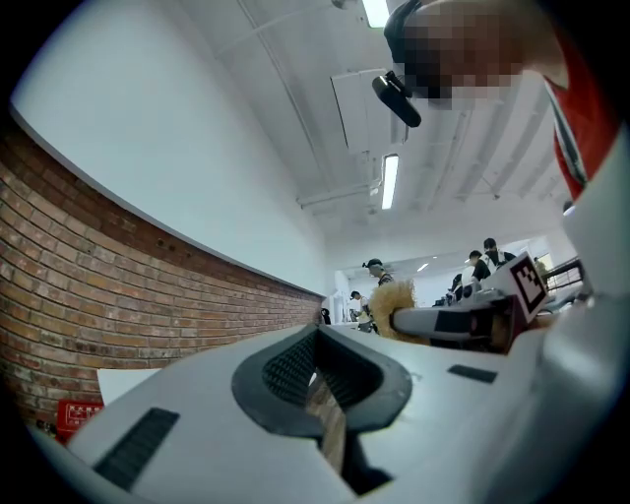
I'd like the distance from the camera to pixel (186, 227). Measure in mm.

Roughly 655 mm from the viewpoint.

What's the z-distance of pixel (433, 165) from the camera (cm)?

Maybe 229.3 cm.

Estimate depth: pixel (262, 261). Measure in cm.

The camera is 131.2 cm from pixel (262, 261).

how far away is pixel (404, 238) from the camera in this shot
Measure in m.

3.493 m or so.

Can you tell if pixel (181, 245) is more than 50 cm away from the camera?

Yes.

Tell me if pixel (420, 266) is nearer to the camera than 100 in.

No.

